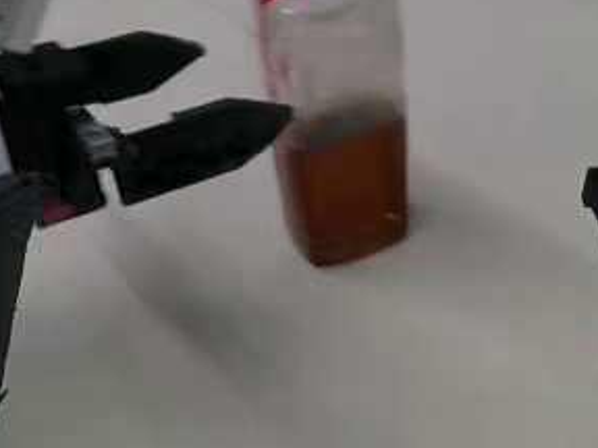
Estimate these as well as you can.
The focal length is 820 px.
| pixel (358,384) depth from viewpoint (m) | 0.34 |
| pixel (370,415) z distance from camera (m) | 0.33 |
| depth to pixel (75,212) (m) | 0.31 |
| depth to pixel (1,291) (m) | 0.09 |
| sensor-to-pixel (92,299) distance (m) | 0.39 |
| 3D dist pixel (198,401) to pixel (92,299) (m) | 0.08 |
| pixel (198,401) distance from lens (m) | 0.34 |
